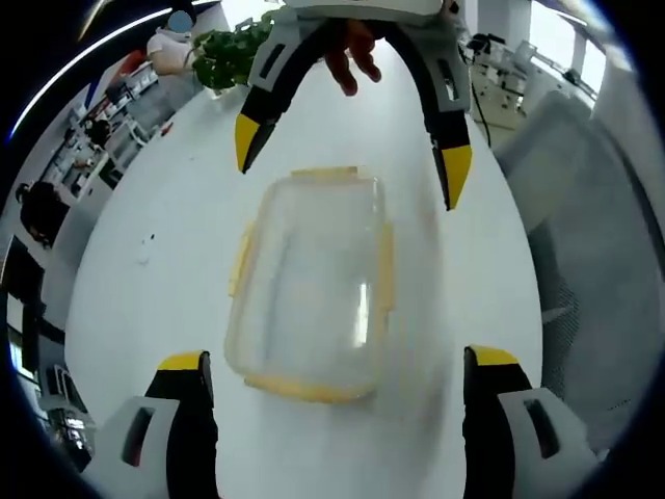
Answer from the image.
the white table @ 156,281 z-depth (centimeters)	25.8
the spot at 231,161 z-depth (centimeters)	35.3
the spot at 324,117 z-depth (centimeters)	37.0
